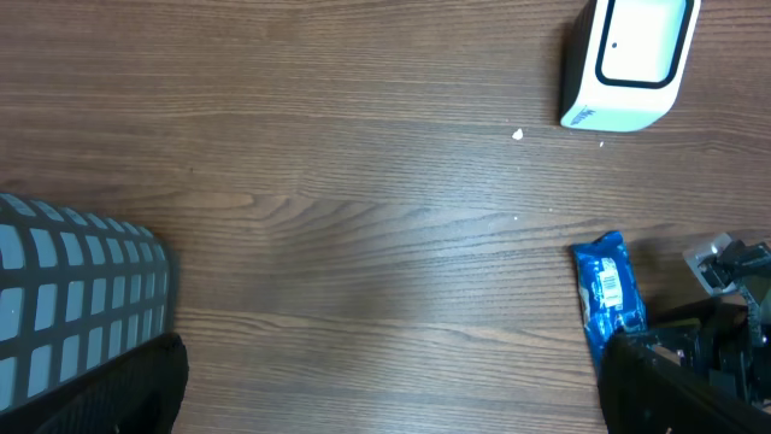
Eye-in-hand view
Of the grey basket at x=87, y=265 and the long blue packet at x=614, y=306, the one the claw is nearest to is the grey basket.
